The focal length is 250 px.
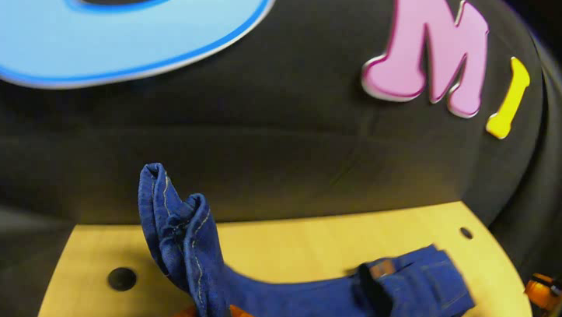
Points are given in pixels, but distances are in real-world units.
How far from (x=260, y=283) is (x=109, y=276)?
0.812 feet

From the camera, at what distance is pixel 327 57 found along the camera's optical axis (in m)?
0.23

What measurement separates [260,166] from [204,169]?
2.73 inches

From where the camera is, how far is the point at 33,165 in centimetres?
19.1

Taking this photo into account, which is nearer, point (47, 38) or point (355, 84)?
point (47, 38)

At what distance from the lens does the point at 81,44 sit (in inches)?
5.42

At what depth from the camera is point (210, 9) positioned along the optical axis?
0.17 metres

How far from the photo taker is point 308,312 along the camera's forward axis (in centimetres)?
30.3

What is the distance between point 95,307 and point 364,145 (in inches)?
18.88

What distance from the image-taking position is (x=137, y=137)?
0.23 meters

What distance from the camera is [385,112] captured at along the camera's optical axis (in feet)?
0.99

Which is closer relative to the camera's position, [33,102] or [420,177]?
[33,102]

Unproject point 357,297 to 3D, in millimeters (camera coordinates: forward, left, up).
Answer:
(337, -143, -243)

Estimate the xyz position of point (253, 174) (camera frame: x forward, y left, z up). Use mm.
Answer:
(322, 36, -23)

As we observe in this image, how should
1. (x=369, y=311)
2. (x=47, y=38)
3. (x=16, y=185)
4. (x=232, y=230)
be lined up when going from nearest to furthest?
1. (x=47, y=38)
2. (x=16, y=185)
3. (x=369, y=311)
4. (x=232, y=230)

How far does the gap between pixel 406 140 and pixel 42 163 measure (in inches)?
20.01

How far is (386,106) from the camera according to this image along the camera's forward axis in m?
0.30

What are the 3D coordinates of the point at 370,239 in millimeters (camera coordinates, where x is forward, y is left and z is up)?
(488, -202, -184)

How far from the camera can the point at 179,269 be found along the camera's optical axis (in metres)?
0.10

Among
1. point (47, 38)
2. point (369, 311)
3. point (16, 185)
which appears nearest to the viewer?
point (47, 38)

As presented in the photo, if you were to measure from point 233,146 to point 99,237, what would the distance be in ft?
1.10

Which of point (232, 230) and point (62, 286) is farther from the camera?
point (232, 230)

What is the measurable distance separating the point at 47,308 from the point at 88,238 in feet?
0.59
